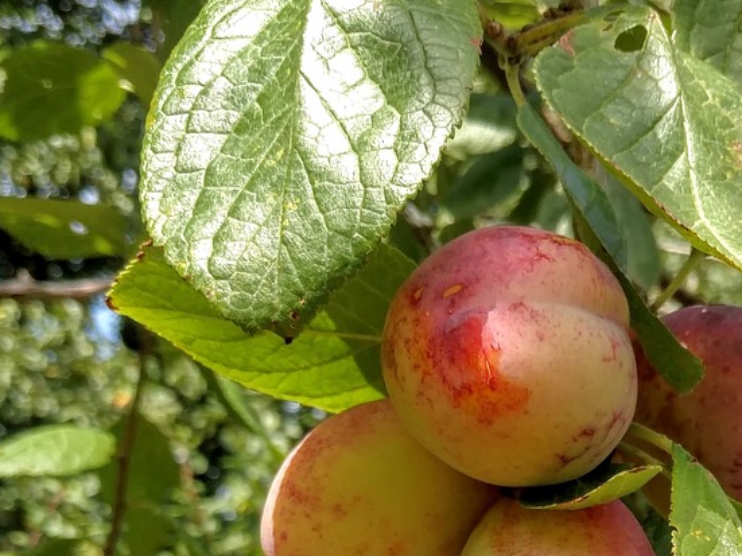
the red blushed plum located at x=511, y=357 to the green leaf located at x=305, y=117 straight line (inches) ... 2.0
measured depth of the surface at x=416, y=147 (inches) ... 8.9
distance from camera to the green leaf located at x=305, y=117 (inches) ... 9.0
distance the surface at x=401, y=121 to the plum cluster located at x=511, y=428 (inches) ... 2.1
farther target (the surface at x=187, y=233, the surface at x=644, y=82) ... surface at x=644, y=82
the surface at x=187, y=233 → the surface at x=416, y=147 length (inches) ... 1.4
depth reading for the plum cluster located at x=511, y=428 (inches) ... 9.6
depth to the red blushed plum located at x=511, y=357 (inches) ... 9.6
